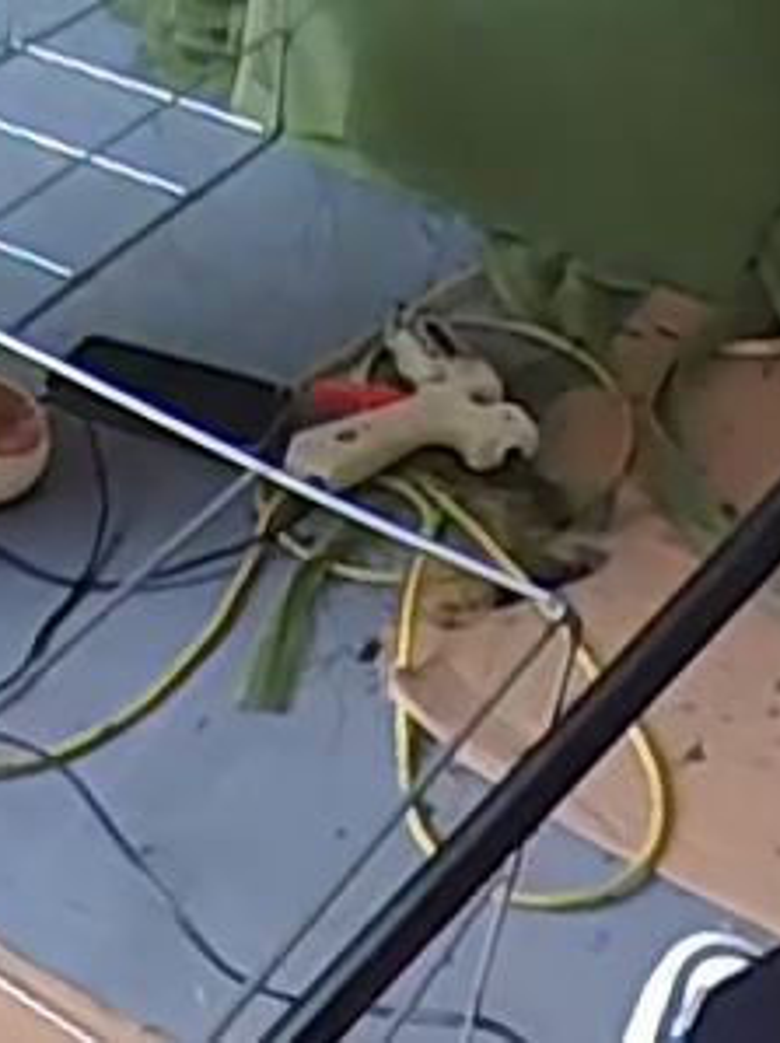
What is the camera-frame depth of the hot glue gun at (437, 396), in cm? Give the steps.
Opposite edges: (288, 443), (539, 442)
Physical span parallel to the image plane ≈ 16.8 cm
Apparent span = √((539 − 288)² + (443 − 442)²) = 251 px
Focal length ≈ 1970 px
Depth = focal length × physical span ÷ apparent span = 1970 × 16.8 ÷ 251 = 131.9 cm
